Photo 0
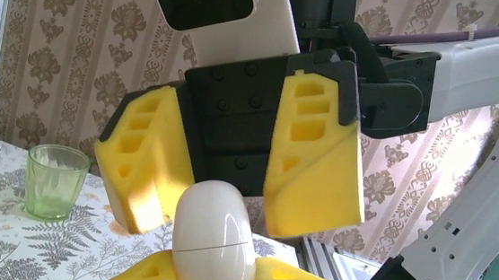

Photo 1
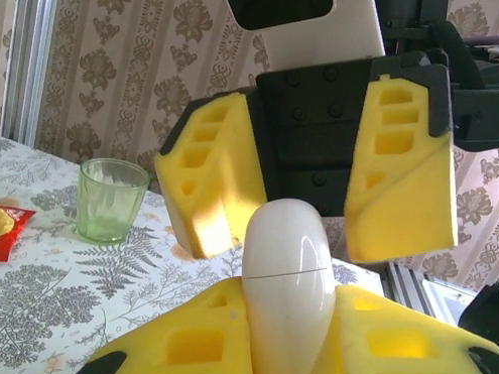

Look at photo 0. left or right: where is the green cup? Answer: Left
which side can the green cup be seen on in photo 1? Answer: Left
